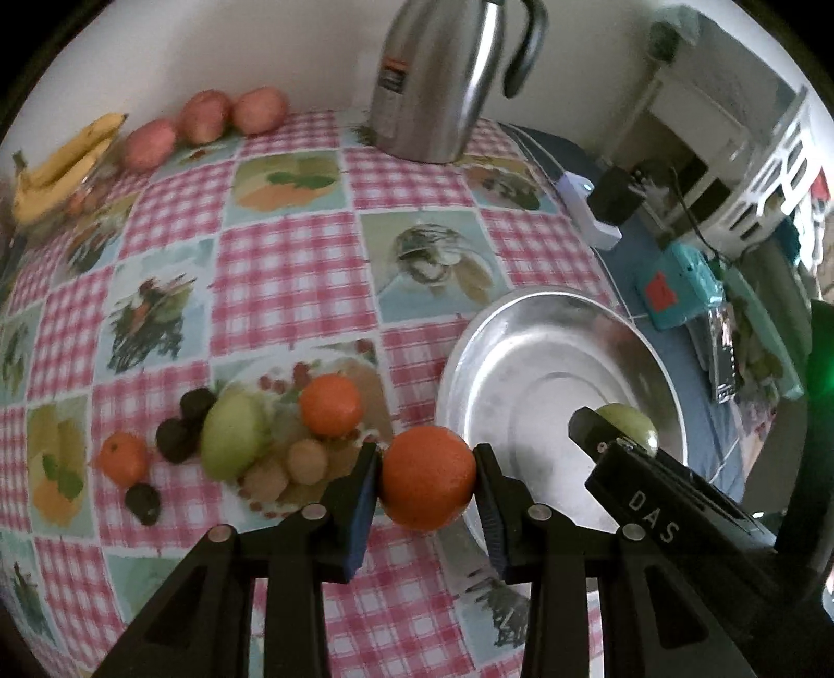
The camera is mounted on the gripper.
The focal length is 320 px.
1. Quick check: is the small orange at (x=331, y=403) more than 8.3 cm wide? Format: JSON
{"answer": false}
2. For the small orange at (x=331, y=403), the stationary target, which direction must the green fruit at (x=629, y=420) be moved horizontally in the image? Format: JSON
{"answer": "left"}
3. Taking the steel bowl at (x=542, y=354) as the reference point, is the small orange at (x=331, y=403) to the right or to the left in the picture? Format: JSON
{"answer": "left"}
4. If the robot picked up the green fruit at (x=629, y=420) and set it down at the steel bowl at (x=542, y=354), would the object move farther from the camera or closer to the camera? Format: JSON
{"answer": "farther"}
